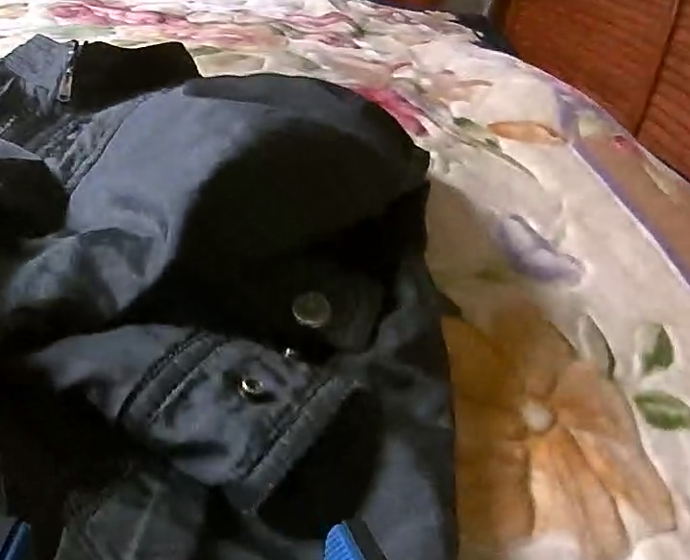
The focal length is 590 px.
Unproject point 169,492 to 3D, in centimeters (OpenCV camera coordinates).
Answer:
(-5.0, 6.2, 16.5)

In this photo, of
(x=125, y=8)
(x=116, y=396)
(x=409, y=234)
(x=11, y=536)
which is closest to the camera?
(x=11, y=536)

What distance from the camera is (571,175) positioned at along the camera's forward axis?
1.878ft

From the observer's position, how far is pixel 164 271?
0.677 feet

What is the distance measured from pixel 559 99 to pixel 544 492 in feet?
1.94

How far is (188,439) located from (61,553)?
48 mm

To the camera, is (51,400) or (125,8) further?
(125,8)

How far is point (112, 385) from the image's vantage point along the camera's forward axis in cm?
16.5

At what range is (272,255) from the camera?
0.779 ft

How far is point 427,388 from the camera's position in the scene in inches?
8.92

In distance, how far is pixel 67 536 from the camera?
13.9 cm

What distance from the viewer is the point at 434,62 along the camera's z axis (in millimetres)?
867

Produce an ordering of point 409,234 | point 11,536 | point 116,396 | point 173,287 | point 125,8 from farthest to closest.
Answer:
point 125,8
point 409,234
point 173,287
point 116,396
point 11,536

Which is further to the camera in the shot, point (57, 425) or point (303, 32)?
point (303, 32)

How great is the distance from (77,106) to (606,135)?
0.55 meters

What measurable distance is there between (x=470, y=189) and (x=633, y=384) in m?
0.21

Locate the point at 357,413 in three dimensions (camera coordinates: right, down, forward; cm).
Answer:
(0.5, 4.5, 20.9)

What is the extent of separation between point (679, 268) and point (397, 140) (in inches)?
13.06

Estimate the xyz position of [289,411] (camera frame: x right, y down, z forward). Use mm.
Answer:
(-16, 39, 181)

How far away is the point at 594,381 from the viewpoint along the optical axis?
12.50 inches

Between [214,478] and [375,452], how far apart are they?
59mm

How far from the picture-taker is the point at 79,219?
0.24 m
